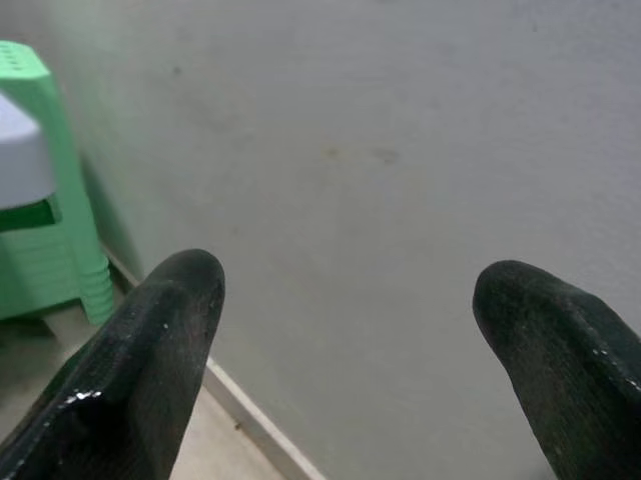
[INFO] pixel 308,149 depth from viewpoint: 48.6 cm
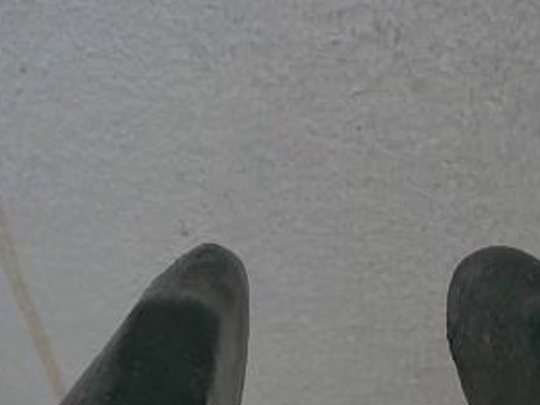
[INFO] pixel 296,180 depth from viewpoint: 22.7 cm
